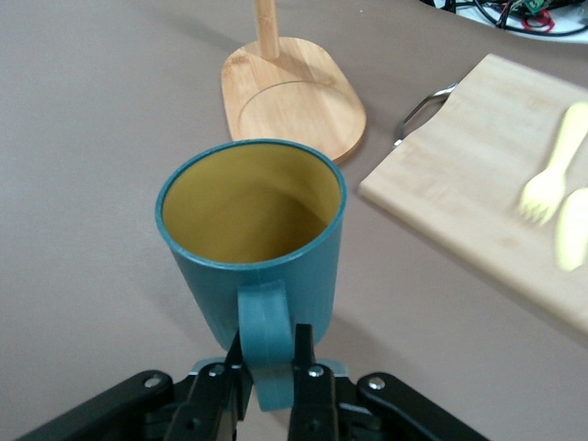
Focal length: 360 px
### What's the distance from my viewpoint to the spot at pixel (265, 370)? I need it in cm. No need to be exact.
About 13 centimetres from the camera.

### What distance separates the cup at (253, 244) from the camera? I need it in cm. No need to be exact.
Around 23 centimetres.

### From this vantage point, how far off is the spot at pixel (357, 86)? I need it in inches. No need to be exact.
Somewhere near 16 inches.

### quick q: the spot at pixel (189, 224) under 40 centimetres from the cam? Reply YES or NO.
YES

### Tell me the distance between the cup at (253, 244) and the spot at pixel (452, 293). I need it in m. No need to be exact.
My estimate is 0.15 metres.

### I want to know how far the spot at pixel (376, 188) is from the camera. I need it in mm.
Estimated at 301 millimetres.

